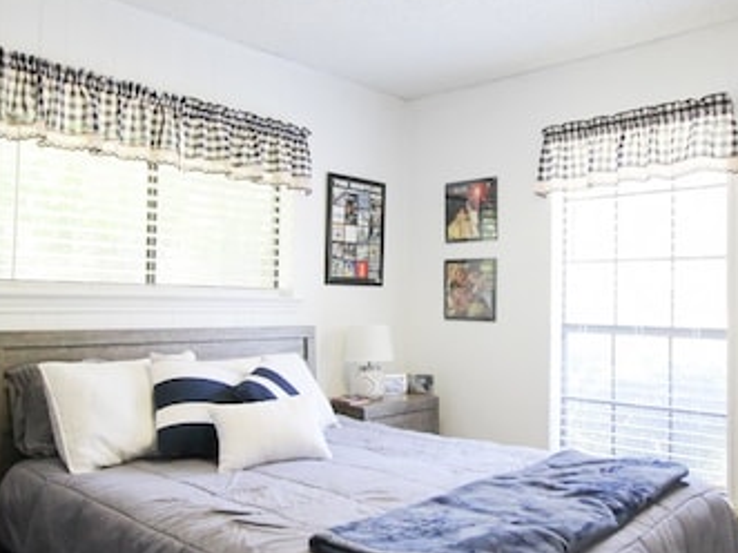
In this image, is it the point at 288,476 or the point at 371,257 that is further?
the point at 371,257

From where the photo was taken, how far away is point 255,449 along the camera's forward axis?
2547 millimetres

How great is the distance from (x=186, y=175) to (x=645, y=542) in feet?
8.65

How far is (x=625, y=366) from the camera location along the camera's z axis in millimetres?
3807

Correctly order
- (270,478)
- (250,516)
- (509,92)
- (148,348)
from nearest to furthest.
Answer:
1. (250,516)
2. (270,478)
3. (148,348)
4. (509,92)

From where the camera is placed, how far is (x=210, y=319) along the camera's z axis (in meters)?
3.55

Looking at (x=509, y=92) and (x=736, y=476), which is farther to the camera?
(x=509, y=92)

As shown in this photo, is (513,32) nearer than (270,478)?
No

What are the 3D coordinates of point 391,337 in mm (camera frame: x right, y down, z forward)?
(142, 399, 4430)

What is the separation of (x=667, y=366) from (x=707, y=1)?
1.79 meters

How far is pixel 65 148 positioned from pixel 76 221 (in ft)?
1.07

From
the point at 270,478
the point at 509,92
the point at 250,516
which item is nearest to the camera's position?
the point at 250,516

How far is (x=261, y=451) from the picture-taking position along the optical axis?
101 inches

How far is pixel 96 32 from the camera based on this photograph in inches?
124

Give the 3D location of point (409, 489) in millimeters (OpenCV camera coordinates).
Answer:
(132, 705, 2254)

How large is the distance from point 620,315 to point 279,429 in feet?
7.02

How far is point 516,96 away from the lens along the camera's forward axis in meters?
4.18

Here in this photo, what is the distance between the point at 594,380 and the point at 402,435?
137 cm

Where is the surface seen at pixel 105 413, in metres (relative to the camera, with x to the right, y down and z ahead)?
(-1.00, 0.52, 2.59)

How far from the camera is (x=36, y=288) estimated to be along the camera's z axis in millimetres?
2915

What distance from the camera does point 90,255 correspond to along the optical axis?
3.12m

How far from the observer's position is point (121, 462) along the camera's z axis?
2.56m

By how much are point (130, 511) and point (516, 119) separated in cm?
312
